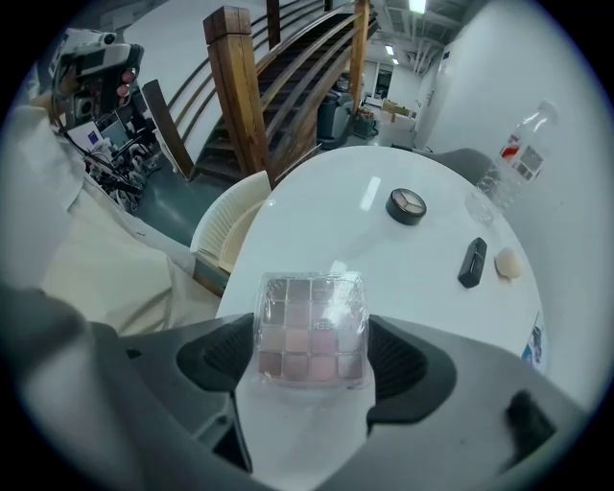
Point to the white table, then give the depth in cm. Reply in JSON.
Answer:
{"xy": [326, 221], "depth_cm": 16.2}

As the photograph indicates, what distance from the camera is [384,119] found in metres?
2.87

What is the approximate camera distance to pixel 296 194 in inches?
7.31

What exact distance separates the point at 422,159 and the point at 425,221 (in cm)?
21.9

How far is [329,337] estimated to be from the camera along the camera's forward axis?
8.3cm

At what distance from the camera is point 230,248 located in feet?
1.03

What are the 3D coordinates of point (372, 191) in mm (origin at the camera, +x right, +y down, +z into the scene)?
(87, -77, 190)

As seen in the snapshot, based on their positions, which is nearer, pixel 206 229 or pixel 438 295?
pixel 438 295

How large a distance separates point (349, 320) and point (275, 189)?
182 millimetres

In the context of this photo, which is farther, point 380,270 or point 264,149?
point 264,149

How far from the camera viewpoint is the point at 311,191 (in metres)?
0.19

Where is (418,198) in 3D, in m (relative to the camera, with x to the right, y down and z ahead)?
(0.138, -0.060, 0.158)

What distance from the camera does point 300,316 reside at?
0.291 feet

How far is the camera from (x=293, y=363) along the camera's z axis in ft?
0.25

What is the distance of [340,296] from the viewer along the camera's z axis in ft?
0.31

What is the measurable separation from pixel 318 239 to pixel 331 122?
6.542 feet

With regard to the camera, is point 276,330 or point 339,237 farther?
point 339,237

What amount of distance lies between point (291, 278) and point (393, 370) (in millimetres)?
82
